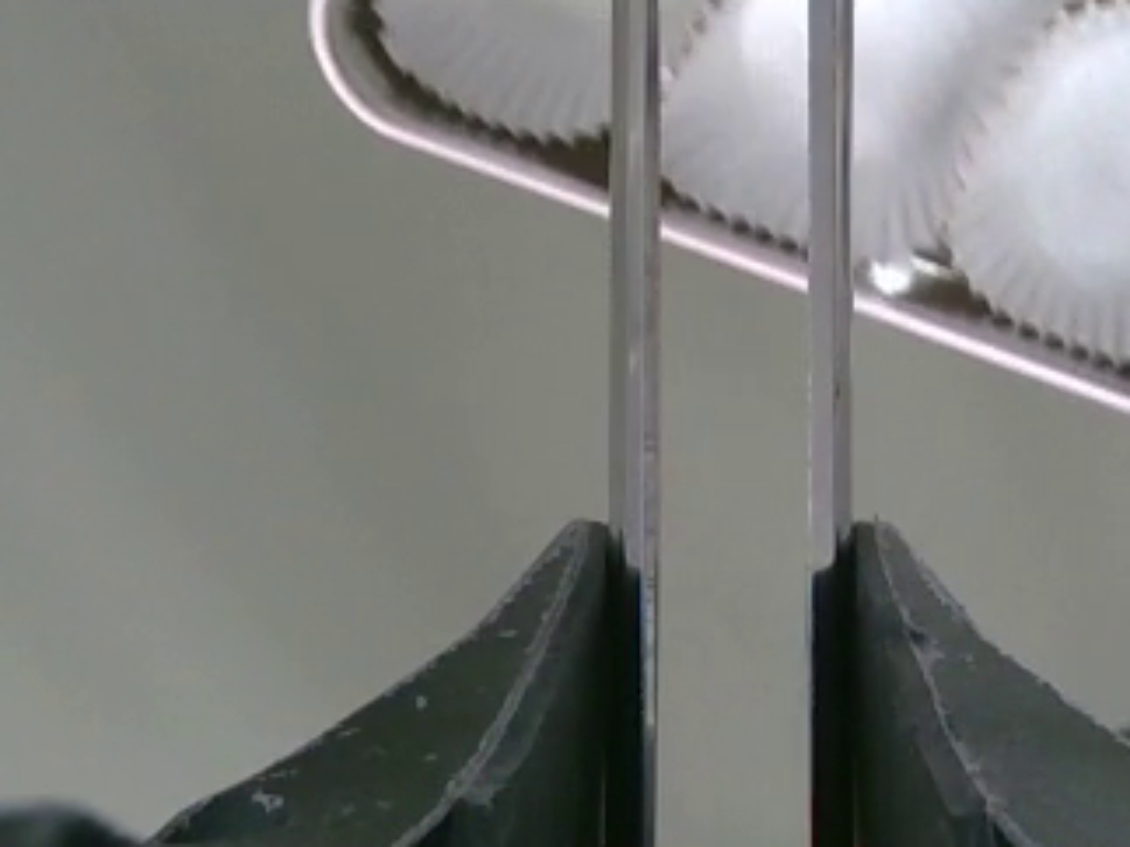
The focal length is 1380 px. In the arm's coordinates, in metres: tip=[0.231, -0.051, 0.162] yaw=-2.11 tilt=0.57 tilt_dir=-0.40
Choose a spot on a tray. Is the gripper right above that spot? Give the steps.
Tray: pixel (921, 295)
Where the gripper would land: (792, 294)
Offset right in the image ≈ 0.024 m
Offset up in the image ≈ -0.002 m
Image right, in the arm's axes = (cos(yaw), sin(yaw)) = (cos(-2.11), sin(-2.11)) = (-0.513, -0.858)
Image up, in the arm's axes = (-sin(yaw), cos(yaw)) = (0.858, -0.513)
Move = offset right × image right + offset up × image up = 0.024 × (-0.513, -0.858) + (-0.002) × (0.858, -0.513) = (-0.014, -0.020) m
Target = tip + move = (0.231, -0.051) + (-0.014, -0.020) = (0.217, -0.071) m
Length of the move = √((-0.014)² + (-0.020)²) = 0.024 m
Lined up (within 0.02 m)? 0.024 ≥ 0.02, so no
